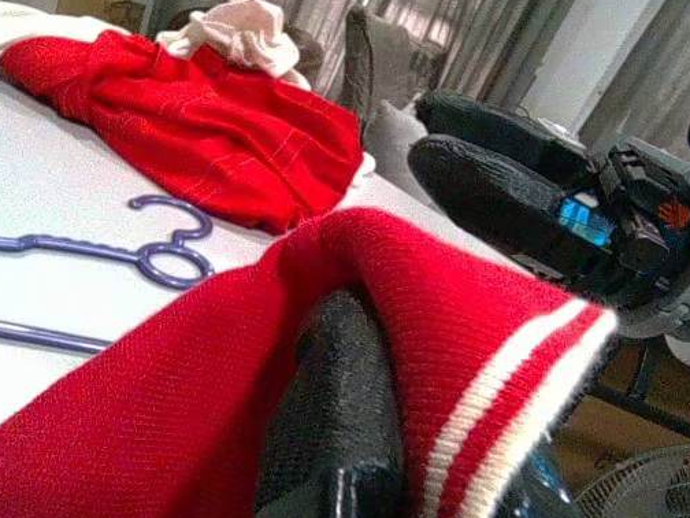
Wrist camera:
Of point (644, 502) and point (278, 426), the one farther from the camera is point (644, 502).
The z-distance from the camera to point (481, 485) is 5 centimeters.
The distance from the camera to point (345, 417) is 6 centimeters.
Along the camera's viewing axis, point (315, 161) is 48 centimeters out.
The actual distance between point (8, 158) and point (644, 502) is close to 115 centimeters.
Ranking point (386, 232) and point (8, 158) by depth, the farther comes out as point (8, 158).
